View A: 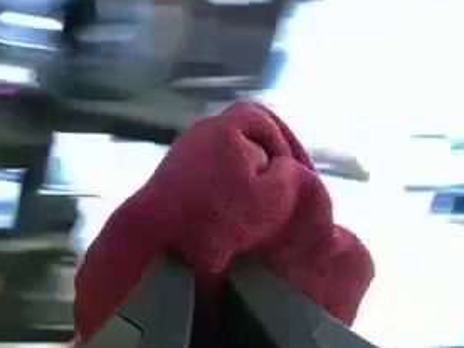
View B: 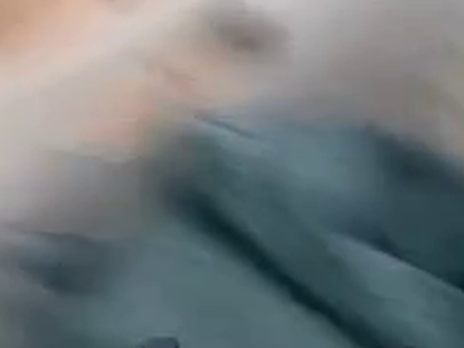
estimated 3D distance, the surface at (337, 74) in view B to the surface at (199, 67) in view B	0.081 m
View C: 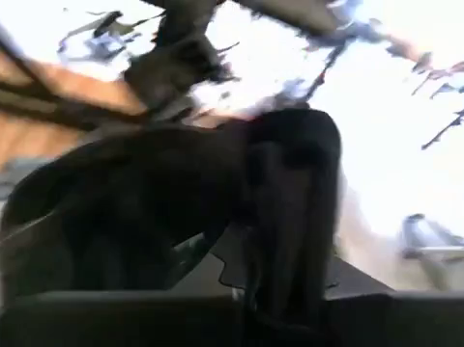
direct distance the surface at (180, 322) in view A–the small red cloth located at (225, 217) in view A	0.027 m
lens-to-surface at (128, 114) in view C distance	0.640 m
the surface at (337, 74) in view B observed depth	0.338 m
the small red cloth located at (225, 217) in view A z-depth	0.095 m
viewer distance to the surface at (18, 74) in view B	0.231 m
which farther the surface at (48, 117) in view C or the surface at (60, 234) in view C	the surface at (48, 117) in view C
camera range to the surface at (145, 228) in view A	0.101 m
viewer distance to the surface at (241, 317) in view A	0.080 m
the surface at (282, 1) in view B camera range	0.285 m
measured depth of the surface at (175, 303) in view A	0.077 m
